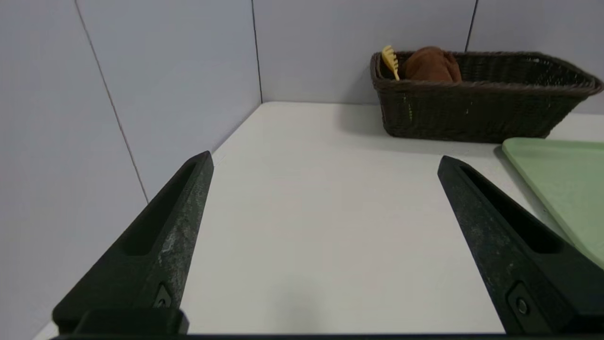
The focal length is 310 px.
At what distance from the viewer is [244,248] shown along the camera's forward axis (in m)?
0.297

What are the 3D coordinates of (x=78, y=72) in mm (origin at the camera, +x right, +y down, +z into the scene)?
(-182, -81, 246)

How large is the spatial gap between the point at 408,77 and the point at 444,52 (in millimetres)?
73

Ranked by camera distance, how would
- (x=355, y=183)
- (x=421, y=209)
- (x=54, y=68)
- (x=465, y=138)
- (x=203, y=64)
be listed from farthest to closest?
(x=465, y=138)
(x=203, y=64)
(x=355, y=183)
(x=421, y=209)
(x=54, y=68)

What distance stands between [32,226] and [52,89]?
0.103 meters

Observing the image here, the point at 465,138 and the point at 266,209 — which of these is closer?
the point at 266,209

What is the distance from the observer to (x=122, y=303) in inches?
2.42

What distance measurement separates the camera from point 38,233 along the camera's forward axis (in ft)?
0.742

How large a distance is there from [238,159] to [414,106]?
26.8 cm

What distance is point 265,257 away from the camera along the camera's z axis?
11.25 inches

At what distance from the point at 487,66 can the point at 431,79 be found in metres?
0.144

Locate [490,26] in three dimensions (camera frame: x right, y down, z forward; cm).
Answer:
(32.9, -25.4, 52.6)

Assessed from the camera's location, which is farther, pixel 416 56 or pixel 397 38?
pixel 397 38

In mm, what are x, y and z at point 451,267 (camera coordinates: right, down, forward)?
(132, 83, 265)

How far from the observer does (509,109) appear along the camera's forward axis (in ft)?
1.366

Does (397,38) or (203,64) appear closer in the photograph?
(203,64)

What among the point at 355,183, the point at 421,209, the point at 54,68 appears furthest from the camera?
the point at 355,183

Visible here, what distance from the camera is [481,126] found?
0.444 m

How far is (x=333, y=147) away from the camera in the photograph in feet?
1.551

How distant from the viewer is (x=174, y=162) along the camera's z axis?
1.276 feet

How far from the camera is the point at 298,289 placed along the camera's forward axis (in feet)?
0.830

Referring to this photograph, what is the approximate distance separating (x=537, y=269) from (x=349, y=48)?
58.3cm

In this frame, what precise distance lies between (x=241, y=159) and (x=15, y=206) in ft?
0.886
